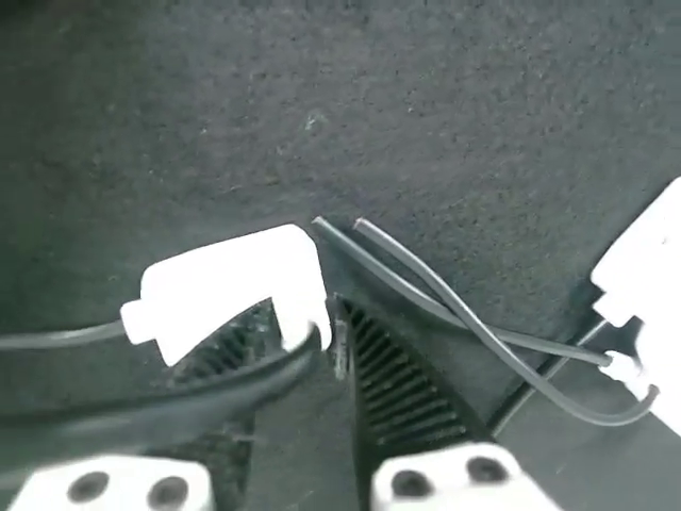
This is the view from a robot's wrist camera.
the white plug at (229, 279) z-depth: 12.9 cm
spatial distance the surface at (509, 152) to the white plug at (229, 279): 8.6 cm
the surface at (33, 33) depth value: 10.8 cm
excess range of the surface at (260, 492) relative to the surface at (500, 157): 2.9 cm
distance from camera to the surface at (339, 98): 12.4 cm
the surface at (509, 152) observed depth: 13.7 cm
